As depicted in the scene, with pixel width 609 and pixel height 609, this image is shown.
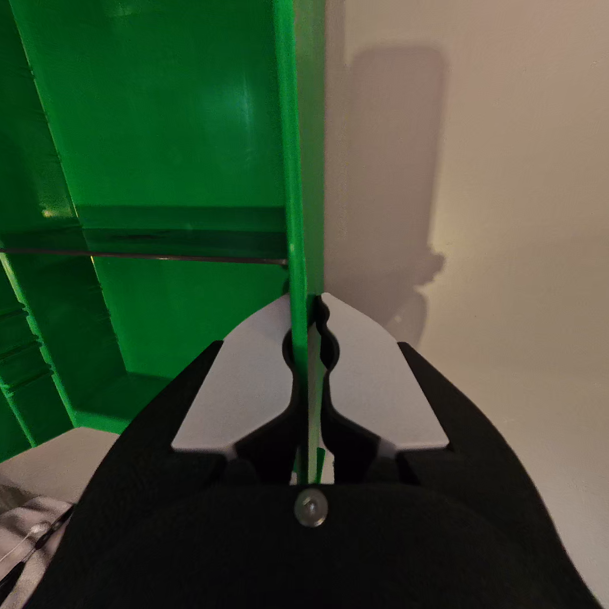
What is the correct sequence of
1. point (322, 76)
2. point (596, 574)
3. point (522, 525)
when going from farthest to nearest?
point (596, 574) > point (322, 76) > point (522, 525)

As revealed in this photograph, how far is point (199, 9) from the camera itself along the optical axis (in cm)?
14.3

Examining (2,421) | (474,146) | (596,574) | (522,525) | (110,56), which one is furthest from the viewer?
(596,574)

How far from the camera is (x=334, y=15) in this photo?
0.136m

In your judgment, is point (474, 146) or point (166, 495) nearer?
point (166, 495)

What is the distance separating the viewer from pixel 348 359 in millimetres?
88

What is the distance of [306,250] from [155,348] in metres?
0.192

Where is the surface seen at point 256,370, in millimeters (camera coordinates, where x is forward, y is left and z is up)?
(85, 14, -20)

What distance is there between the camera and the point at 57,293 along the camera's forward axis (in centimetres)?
20.1

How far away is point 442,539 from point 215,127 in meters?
0.194

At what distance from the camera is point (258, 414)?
0.071m

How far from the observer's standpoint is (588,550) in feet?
0.666

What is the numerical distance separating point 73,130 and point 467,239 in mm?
247

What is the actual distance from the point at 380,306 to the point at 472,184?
8.3 centimetres

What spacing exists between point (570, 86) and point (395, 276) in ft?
0.364

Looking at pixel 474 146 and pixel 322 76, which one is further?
pixel 474 146

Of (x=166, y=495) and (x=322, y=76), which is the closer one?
(x=166, y=495)

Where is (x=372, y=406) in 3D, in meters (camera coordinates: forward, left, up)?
(0.072, -0.018, -0.027)

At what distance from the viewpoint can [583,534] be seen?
0.653 feet

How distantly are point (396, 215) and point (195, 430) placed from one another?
145 millimetres

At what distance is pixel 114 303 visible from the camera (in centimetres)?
22.8

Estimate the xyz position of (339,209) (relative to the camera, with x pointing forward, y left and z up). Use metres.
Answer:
(0.166, -0.021, 0.055)

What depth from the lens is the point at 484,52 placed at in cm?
12.6
